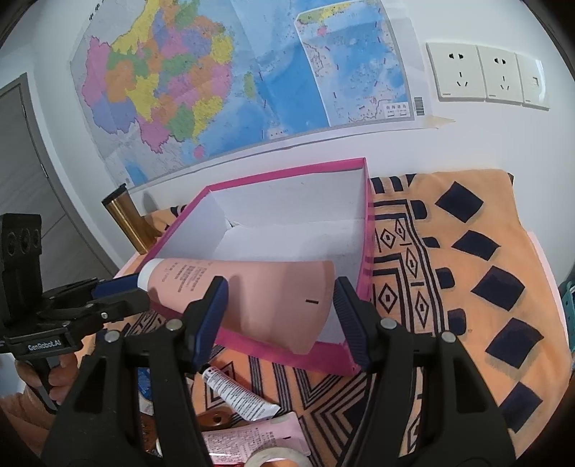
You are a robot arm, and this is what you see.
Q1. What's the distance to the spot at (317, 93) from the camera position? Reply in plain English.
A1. From the viewpoint of this photo, the spot at (317, 93) is 28.3 centimetres away.

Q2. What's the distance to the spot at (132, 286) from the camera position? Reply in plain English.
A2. From the viewpoint of this photo, the spot at (132, 286) is 16.9 centimetres away.

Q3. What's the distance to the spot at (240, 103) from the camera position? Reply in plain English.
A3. From the viewpoint of this photo, the spot at (240, 103) is 33.2 centimetres away.

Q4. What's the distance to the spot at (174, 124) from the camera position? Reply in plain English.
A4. From the viewpoint of this photo, the spot at (174, 124) is 40.4 centimetres away.

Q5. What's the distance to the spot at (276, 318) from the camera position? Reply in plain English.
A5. From the viewpoint of this photo, the spot at (276, 318) is 11.4 centimetres away.

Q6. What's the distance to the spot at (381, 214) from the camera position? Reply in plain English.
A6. From the viewpoint of this photo, the spot at (381, 214) is 32.2 centimetres away.

